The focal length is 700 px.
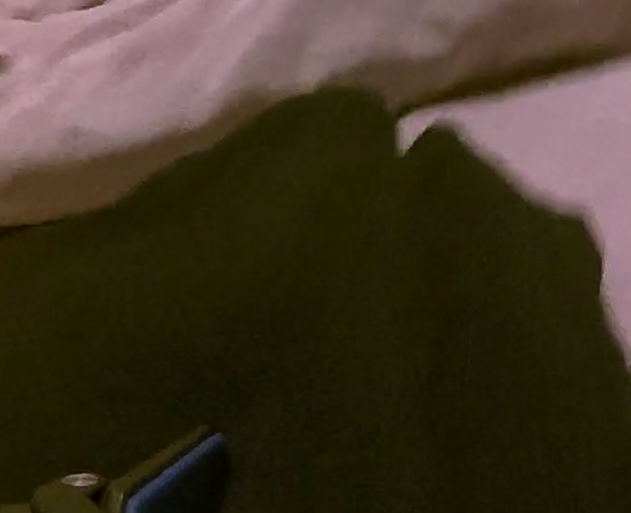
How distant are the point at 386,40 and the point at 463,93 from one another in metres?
0.061

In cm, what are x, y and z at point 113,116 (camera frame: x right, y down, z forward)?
(-13.0, -8.8, 43.3)

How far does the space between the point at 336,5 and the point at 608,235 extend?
231 millimetres

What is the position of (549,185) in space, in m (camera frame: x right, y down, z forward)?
(0.106, -0.033, 0.313)

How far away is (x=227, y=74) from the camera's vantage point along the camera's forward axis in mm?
423

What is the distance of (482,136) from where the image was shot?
0.377 meters

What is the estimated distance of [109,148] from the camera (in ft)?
1.418

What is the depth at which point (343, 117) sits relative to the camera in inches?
9.72

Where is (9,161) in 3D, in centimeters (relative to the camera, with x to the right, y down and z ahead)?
(-20.7, -6.3, 44.4)

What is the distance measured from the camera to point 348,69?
1.356 ft

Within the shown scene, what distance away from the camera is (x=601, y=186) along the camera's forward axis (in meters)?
0.297

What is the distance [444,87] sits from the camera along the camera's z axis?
1.393ft

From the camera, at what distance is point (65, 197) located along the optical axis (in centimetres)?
45.8

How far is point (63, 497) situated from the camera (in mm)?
90
